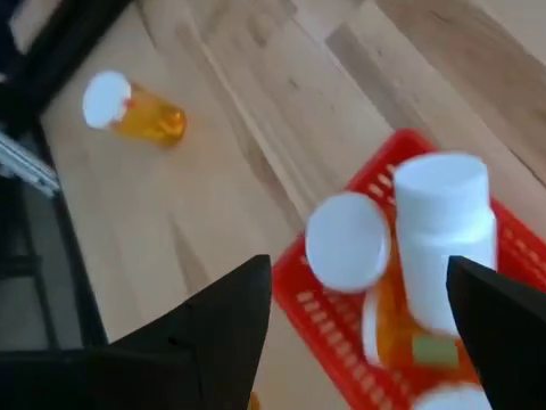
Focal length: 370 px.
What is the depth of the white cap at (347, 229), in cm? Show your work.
Physical span ≈ 4.6 cm
Edges: (347, 193), (347, 292)
Span in pixels = 292 − 193 = 99 px
Distance = focal length × physical span / span in pixels = 370 × 4.6 / 99 = 17.2 cm
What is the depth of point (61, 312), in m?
0.373
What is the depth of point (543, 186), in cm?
20.0
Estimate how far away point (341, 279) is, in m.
0.170
